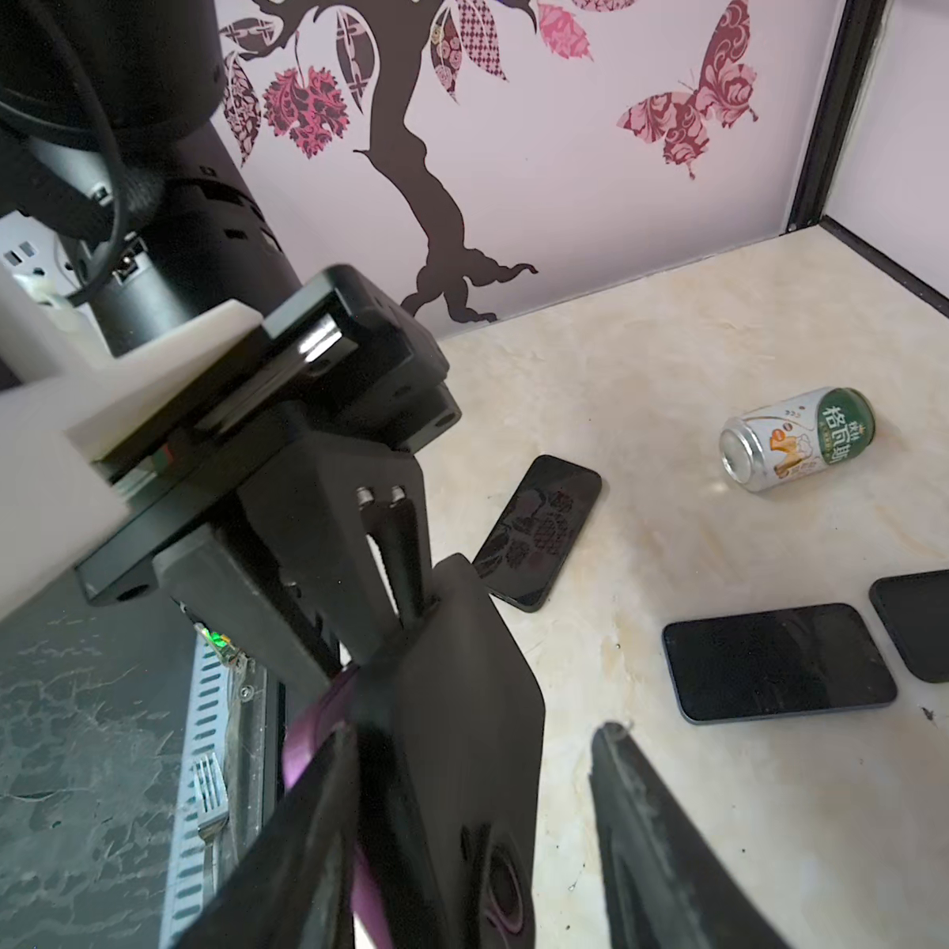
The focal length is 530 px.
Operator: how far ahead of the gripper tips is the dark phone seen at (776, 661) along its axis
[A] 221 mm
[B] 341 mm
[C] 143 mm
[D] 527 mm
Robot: A
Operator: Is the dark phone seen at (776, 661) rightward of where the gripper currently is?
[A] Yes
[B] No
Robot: A
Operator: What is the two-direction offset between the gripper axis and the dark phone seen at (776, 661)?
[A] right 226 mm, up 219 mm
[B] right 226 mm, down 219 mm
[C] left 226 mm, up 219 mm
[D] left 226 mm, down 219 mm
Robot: B
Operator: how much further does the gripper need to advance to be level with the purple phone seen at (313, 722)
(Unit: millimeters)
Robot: 8 mm
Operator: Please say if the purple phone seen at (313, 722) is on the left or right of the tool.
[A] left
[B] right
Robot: A
